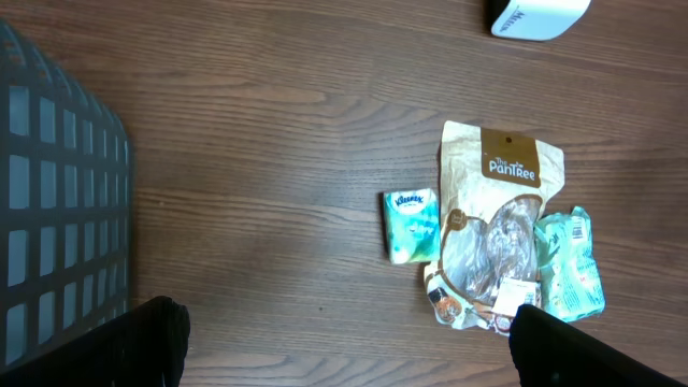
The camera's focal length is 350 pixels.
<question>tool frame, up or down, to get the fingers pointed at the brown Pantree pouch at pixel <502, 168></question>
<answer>down</answer>
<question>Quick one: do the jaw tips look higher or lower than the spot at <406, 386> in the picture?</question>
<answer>Higher.</answer>
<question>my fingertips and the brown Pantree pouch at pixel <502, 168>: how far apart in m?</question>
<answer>0.340</answer>
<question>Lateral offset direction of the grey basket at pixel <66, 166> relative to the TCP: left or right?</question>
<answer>left</answer>
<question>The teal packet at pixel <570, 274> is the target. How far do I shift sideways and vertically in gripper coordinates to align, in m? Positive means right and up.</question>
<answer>(0.254, -0.182)</answer>
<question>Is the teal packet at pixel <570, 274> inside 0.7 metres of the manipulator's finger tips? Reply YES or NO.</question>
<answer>YES.</answer>
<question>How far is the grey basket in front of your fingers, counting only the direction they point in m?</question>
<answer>0.118</answer>
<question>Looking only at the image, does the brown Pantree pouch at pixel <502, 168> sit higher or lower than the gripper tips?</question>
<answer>Higher.</answer>
